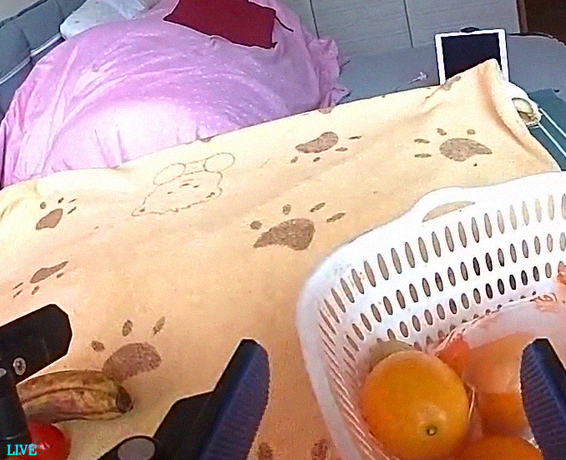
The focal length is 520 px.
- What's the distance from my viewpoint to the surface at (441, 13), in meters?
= 3.388
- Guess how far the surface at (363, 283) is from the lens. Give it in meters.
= 0.227
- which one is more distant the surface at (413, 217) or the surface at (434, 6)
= surface at (434, 6)
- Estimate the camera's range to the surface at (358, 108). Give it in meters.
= 0.537
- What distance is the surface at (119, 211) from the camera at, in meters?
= 0.517
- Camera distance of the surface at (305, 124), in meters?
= 0.544
